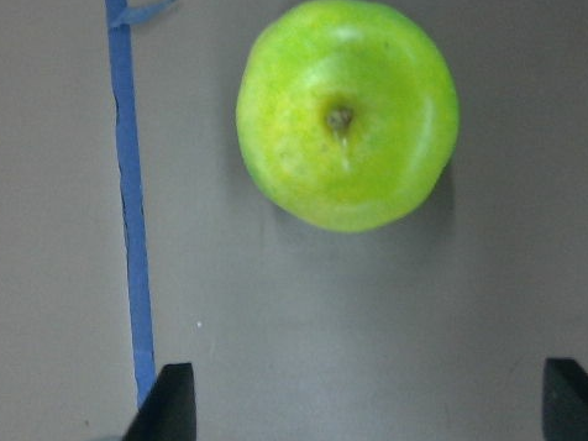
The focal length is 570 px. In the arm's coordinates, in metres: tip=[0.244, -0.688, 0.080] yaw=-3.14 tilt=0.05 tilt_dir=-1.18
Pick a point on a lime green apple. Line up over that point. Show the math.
Lime green apple: pixel (346, 110)
Spot straight below the gripper: (355, 290)
Gap right in the picture ≈ -0.003 m
Gap up in the picture ≈ 0.075 m
Picture right, in the arm's axes = (cos(yaw), sin(yaw)) = (cos(-3.14), sin(-3.14)) = (-1.000, -0.002)
Picture up, in the arm's axes = (-sin(yaw), cos(yaw)) = (0.002, -1.000)
Move = gap right * picture right + gap up * picture up = -0.003 * (-1.000, -0.002) + 0.075 * (0.002, -1.000) = (0.003, -0.075) m
Goal = tip + move = (0.244, -0.688) + (0.003, -0.075) = (0.247, -0.763) m
Length of the move = sqrt(0.003^2 + (-0.075)^2) = 0.075 m
Lined up before moving (within 0.02 m)? 0.075 >= 0.02, so no
